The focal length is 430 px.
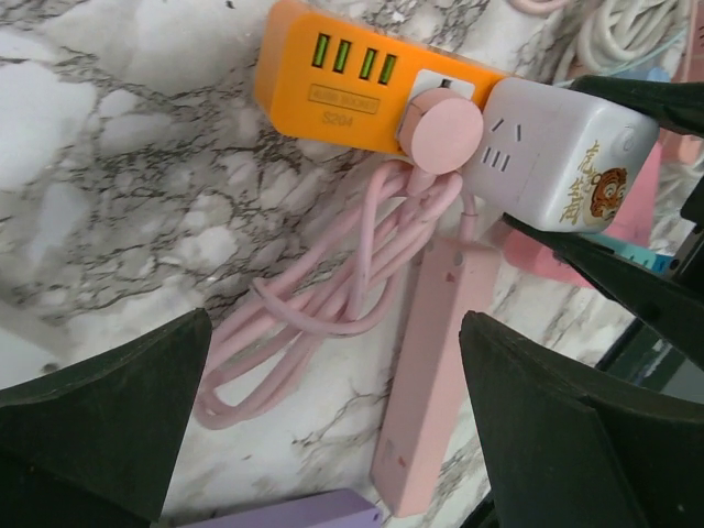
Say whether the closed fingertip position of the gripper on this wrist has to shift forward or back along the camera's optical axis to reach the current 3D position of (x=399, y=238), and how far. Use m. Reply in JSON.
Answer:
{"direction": "forward", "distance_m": 0.069}

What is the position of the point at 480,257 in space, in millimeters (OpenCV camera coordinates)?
(72, -7, 248)

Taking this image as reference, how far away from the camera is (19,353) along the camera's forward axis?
0.578 feet

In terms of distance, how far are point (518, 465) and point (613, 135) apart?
14.3cm

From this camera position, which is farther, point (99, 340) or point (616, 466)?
point (99, 340)

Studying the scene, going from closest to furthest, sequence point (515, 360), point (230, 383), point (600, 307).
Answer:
point (515, 360) → point (230, 383) → point (600, 307)

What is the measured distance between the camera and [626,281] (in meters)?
0.18

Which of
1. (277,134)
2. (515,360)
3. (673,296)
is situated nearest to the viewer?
(515,360)

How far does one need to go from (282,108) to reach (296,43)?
25mm

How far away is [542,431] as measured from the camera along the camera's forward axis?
87mm

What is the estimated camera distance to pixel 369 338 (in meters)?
0.30

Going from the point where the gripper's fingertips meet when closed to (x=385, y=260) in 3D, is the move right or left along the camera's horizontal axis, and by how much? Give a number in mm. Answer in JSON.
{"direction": "right", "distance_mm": 22}

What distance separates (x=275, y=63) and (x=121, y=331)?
154mm

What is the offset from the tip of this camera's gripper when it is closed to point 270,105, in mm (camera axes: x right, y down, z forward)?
(-28, -86, 27)

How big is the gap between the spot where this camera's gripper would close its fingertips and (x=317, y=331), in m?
0.06

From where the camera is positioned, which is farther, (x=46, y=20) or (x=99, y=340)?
(x=99, y=340)

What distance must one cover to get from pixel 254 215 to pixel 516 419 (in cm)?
18.2

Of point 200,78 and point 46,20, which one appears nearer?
point 46,20

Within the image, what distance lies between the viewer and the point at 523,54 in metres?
0.31

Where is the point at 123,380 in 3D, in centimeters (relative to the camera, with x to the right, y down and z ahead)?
(-5.0, 2.4, 9.3)

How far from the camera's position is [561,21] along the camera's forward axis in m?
0.32

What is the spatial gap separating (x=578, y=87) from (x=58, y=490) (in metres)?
0.23

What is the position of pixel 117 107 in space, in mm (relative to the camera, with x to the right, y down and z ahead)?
(-110, -75, 198)

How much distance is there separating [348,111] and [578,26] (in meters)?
0.25

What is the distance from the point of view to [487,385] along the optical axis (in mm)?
119

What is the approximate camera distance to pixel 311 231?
0.26 m

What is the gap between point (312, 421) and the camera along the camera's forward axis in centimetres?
29.6
